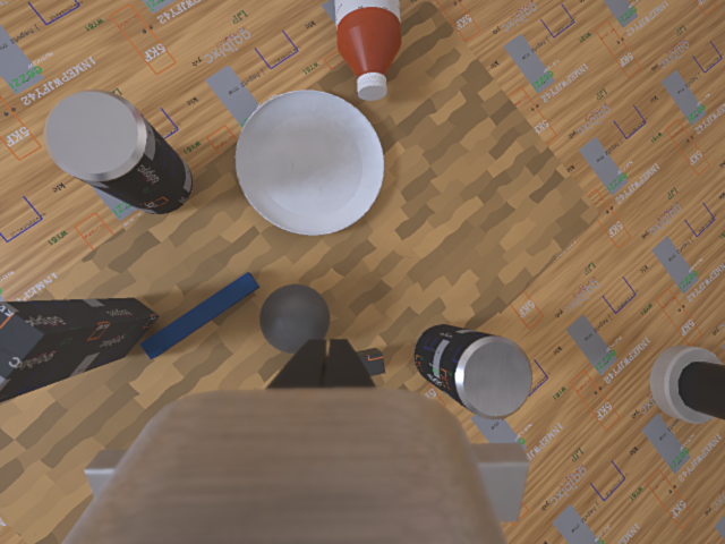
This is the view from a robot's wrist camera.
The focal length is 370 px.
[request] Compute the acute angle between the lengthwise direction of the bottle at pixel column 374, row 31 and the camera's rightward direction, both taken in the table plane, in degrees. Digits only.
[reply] 87
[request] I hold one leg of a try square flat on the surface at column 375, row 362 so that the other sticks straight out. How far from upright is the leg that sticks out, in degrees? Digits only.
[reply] 0
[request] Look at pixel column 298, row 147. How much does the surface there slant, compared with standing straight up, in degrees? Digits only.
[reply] 90
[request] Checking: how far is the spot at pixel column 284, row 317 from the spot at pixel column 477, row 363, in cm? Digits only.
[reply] 16
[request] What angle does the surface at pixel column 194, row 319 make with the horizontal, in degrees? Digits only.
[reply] 0
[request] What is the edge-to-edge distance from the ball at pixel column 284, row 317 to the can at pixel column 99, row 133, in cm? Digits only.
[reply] 13
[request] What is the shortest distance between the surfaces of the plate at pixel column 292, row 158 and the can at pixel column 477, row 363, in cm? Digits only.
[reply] 14
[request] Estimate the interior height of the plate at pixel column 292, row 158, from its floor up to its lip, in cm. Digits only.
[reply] 1
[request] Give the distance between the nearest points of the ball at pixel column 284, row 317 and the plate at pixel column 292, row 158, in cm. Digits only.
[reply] 5
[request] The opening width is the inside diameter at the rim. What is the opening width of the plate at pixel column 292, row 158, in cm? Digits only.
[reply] 15
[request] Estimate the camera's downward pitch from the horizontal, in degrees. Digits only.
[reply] 81
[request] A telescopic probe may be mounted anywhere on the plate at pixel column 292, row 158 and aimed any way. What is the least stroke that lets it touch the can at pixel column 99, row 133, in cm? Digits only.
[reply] 4
